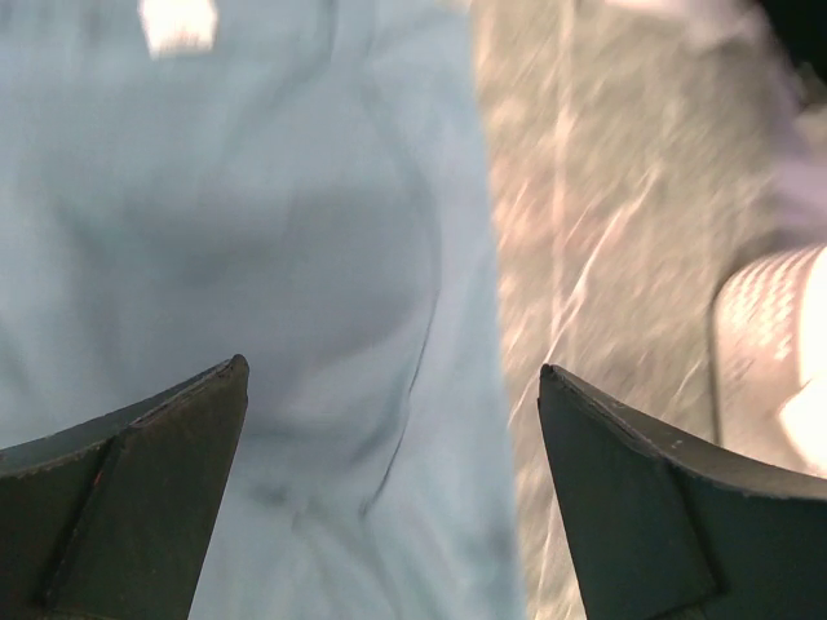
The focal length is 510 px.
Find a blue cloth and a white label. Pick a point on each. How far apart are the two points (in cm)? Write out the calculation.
Blue cloth: at (268, 196), depth ≈ 23.6 cm
White label: at (178, 26), depth ≈ 21.2 cm
Offset in the image plane ≈ 7.4 cm
Depth offset = 23.6 − 21.2 = 2.4 cm
Straight-line distance = √(offset in the image plane² + depth offset²) = √(7.4² + 2.4²) = 7.8 cm
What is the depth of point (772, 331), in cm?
44.8
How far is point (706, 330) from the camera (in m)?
0.490
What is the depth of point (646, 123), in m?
0.416
